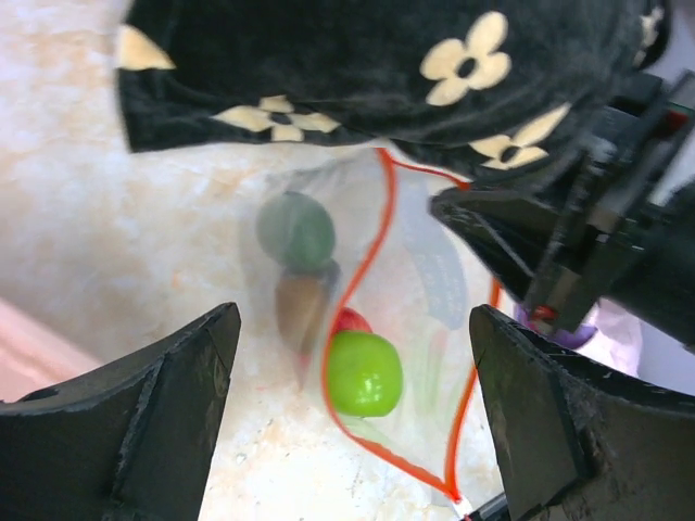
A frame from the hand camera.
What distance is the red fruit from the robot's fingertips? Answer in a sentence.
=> The straight-line distance between the gripper tips and the red fruit is 10.3 in.
